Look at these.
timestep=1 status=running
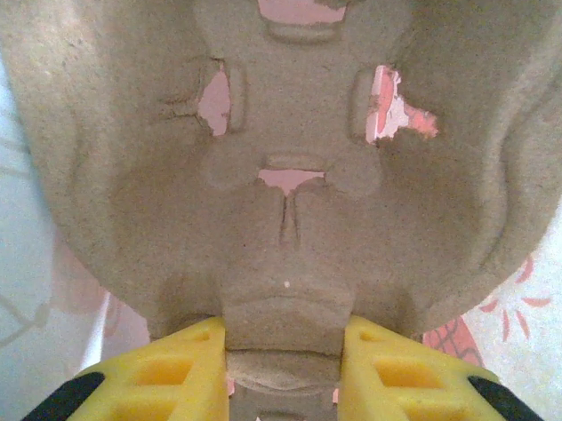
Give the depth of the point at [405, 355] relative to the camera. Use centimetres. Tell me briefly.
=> Roughly 7.0 cm.
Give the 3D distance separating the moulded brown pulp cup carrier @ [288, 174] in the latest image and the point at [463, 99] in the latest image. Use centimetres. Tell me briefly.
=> Roughly 5.5 cm.
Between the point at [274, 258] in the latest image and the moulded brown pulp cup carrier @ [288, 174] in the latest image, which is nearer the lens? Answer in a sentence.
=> That's the point at [274, 258] in the latest image.
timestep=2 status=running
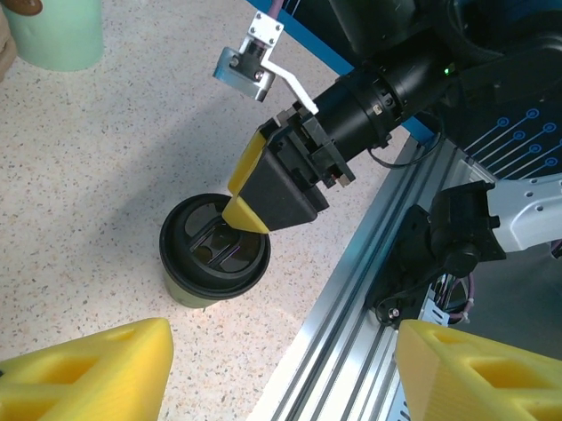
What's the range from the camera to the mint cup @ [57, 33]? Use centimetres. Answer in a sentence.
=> The depth is 37.6 cm.
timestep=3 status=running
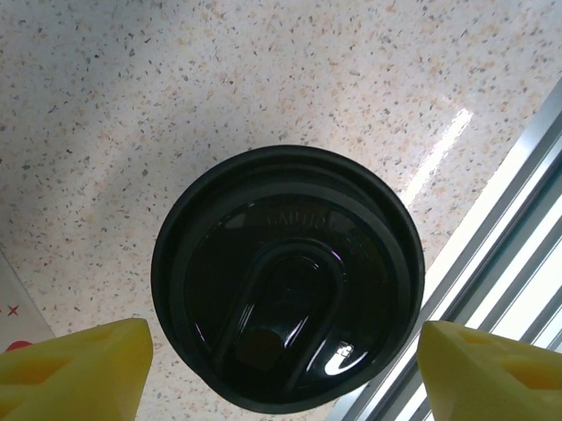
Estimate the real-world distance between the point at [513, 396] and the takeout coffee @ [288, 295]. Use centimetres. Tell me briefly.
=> Estimated: 5.8 cm.
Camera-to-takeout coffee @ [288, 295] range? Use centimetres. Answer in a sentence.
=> The depth is 10.2 cm.
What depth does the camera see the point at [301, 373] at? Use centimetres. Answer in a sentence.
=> The camera is 10.7 cm from the point at [301, 373].
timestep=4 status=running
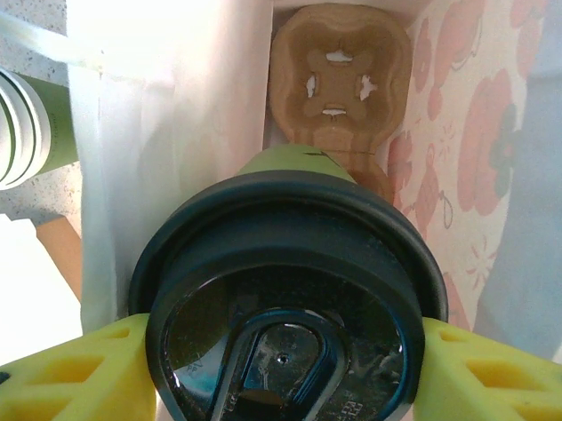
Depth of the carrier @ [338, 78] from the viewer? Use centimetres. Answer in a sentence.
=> It's roughly 29.1 cm from the lens.
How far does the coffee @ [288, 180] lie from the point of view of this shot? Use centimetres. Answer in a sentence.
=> That's 8.1 cm.
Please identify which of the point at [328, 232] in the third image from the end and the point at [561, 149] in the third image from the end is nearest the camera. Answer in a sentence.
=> The point at [328, 232] in the third image from the end is closer to the camera.
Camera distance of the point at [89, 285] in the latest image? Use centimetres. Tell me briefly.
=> Roughly 9.0 cm from the viewpoint.
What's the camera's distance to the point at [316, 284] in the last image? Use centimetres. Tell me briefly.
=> 7.4 cm.
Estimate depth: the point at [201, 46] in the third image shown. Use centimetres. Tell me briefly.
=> 20.2 cm from the camera.
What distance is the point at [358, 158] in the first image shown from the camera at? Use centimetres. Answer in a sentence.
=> It's roughly 10.8 cm from the lens.
